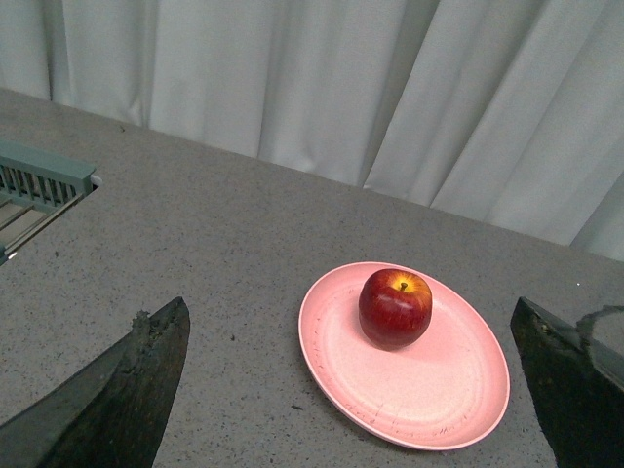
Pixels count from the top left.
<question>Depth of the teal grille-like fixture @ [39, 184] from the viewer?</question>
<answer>57.5 centimetres</answer>
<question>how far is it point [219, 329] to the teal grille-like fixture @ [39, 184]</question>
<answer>39.7 centimetres</answer>
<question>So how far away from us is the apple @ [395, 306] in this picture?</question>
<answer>37.7 centimetres</answer>
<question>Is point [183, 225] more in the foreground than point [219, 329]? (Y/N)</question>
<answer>N</answer>
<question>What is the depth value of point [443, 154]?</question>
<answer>65.7 centimetres</answer>
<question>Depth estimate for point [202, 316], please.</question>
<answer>40.9 centimetres</answer>
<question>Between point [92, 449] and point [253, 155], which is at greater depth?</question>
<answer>point [253, 155]</answer>
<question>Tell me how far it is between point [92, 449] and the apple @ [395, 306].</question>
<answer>33.7 centimetres</answer>
